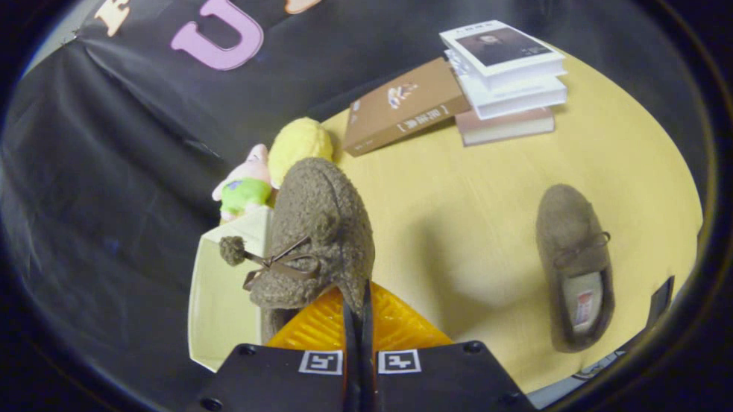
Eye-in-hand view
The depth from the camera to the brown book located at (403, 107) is forty-one centimetres.
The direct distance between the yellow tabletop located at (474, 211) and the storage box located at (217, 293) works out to forty-four centimetres.
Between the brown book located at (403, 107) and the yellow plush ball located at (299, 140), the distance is twenty-two centimetres.
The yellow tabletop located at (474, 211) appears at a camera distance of thirty-three centimetres.
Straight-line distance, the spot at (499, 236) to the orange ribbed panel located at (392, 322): twenty-six centimetres.
